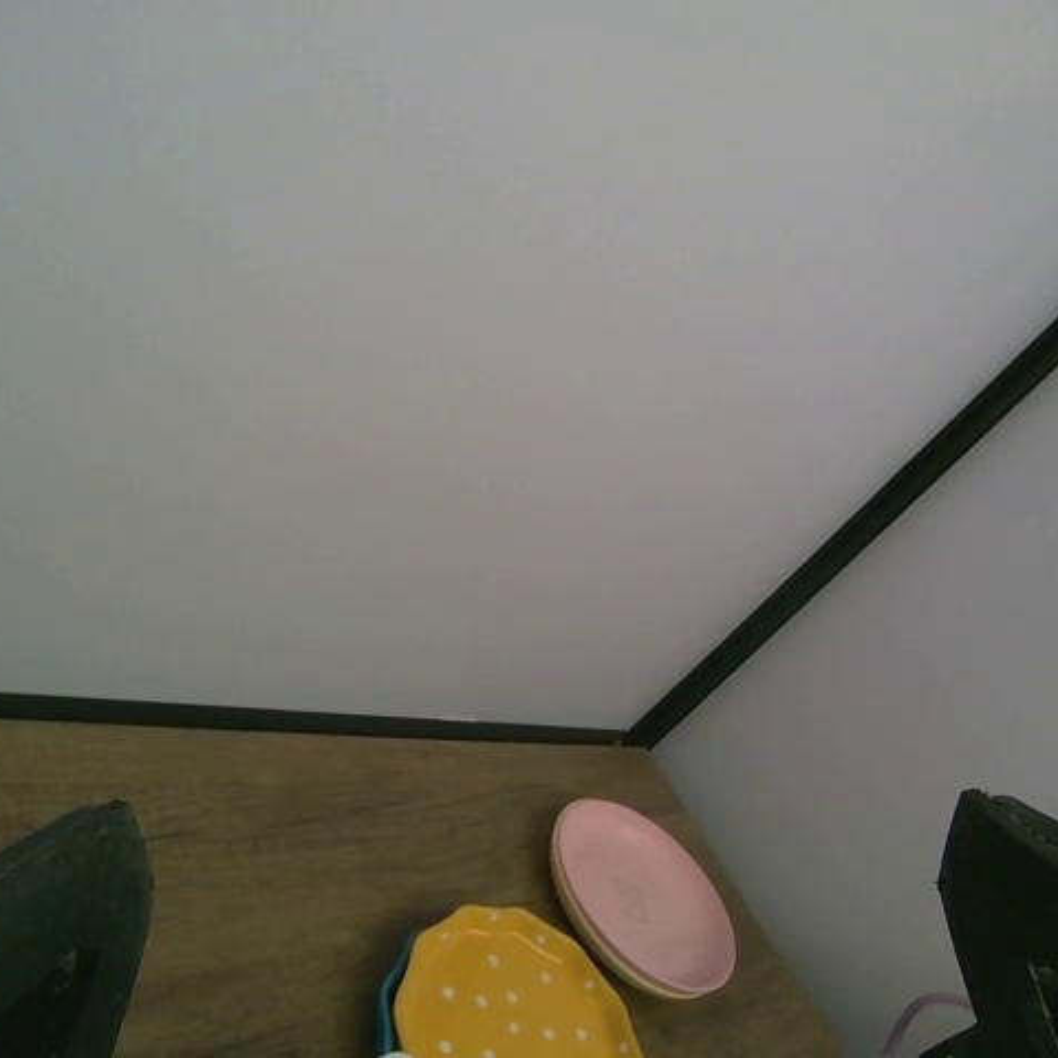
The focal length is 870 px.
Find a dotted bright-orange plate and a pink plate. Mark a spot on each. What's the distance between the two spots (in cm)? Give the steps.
Dotted bright-orange plate: pixel (499, 986), depth ≈ 59.9 cm
Pink plate: pixel (646, 893), depth ≈ 82.3 cm
Difference across the image ≈ 13.4 cm
Depth difference = 82.3 - 59.9 = 22.4 cm
Straight-line distance = √(difference across the image² + depth difference²) = √(13.4² + 22.4²) = 26.1 cm
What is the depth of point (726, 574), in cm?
96.1
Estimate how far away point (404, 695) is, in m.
0.812
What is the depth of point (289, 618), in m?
0.660
